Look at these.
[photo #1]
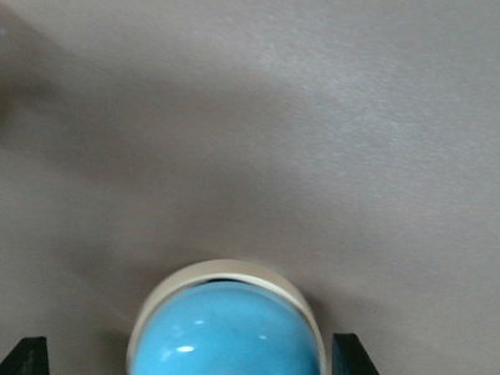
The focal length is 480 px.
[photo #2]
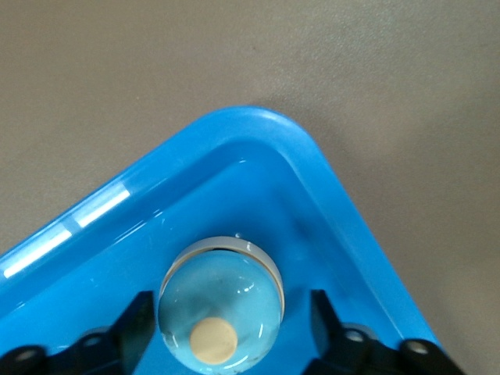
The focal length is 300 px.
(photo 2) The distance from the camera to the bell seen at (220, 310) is 12.6 cm.
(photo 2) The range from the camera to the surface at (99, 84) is 15.2 cm.
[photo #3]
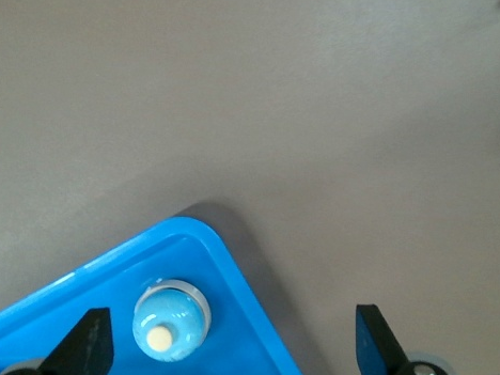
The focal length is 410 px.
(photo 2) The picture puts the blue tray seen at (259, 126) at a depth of 12.3 cm.
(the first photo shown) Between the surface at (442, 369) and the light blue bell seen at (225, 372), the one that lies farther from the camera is the surface at (442, 369).
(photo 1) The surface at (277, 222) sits 16.2 cm from the camera.
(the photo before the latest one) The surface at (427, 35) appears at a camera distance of 14.6 cm.
